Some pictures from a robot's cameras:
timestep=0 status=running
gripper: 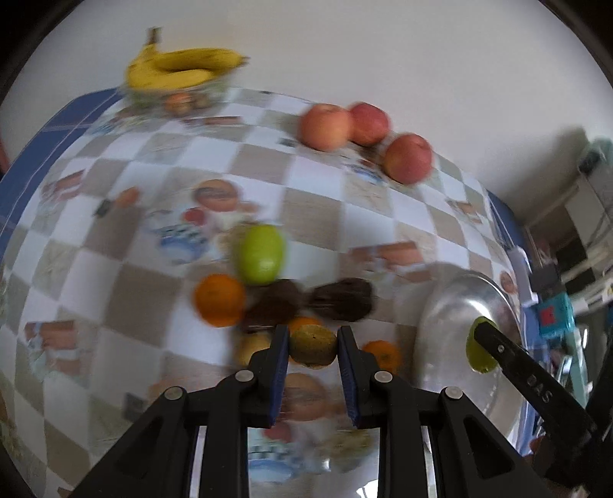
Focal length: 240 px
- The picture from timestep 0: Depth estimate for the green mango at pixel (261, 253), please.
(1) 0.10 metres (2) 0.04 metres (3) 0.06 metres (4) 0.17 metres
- 4
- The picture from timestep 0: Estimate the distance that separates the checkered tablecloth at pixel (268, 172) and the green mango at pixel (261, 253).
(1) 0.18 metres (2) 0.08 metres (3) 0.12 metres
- 3
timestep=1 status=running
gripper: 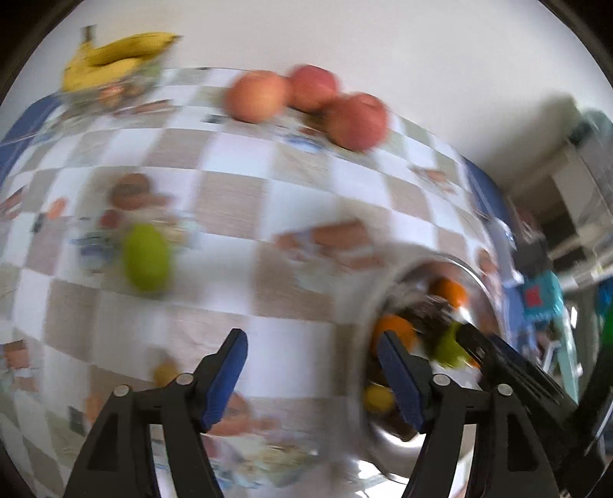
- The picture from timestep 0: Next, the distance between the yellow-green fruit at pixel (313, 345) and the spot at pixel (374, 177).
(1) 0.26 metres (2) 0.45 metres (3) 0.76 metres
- 1
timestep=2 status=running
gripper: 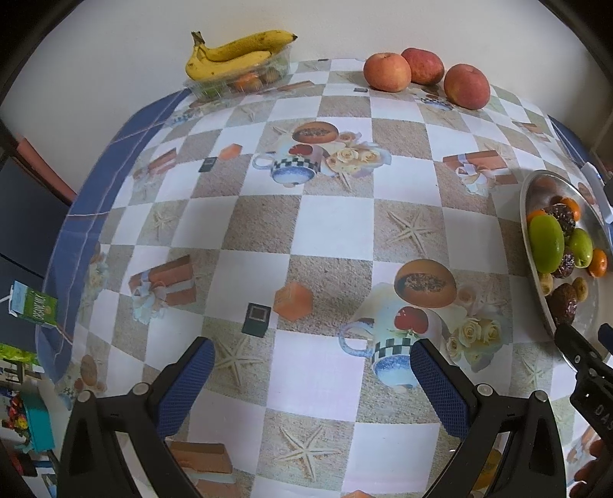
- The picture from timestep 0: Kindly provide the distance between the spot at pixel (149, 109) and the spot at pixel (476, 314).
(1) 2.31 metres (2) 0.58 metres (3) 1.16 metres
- 2
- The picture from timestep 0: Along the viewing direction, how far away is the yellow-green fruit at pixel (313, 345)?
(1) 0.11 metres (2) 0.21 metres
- 1
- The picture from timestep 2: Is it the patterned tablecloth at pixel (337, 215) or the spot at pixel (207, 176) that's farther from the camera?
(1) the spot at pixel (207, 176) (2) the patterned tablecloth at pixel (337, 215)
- 1
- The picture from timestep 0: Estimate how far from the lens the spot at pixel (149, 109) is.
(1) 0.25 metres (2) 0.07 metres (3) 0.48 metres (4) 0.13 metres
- 1
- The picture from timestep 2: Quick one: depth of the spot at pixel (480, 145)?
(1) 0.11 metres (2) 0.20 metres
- 2
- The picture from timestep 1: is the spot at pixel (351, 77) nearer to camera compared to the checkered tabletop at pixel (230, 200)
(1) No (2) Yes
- 1
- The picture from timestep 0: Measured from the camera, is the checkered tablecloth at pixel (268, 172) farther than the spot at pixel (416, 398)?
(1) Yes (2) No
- 1
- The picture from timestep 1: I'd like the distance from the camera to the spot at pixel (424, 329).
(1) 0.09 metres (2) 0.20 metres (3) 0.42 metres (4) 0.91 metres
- 2
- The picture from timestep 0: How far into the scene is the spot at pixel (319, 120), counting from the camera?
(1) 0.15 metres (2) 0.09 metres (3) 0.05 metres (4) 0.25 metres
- 4
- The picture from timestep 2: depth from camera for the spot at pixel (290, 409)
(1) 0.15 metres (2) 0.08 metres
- 1
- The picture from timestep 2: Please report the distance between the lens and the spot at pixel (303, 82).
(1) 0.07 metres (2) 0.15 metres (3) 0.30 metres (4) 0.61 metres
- 3
